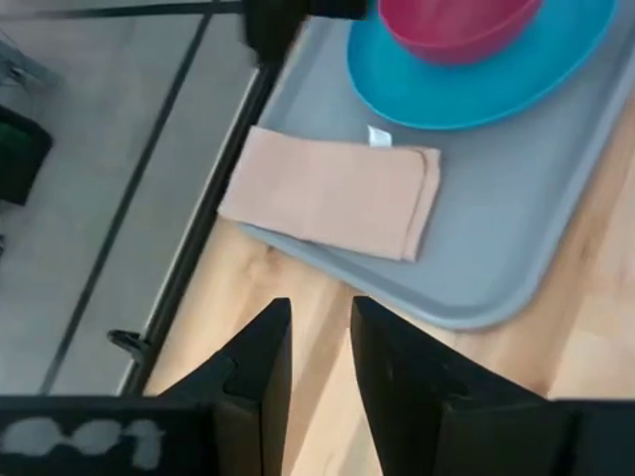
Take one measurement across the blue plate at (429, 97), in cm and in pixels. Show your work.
Actual size ≈ 22.2 cm
Edges: (350, 71), (585, 60)
Size in the image = √((585 − 350)² + (71 − 60)²) = 235 px
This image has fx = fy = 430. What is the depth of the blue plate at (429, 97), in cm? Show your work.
Distance from the camera = focal length × actual size / size in the image = 430 × 22.2 / 235 = 40.6 cm
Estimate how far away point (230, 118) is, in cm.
199.1
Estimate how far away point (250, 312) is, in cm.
50.1
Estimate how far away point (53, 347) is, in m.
2.191
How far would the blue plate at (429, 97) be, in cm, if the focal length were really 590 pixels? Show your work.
Distance from the camera = focal length × actual size / size in the image = 590 × 22.2 / 235 = 55.7 cm
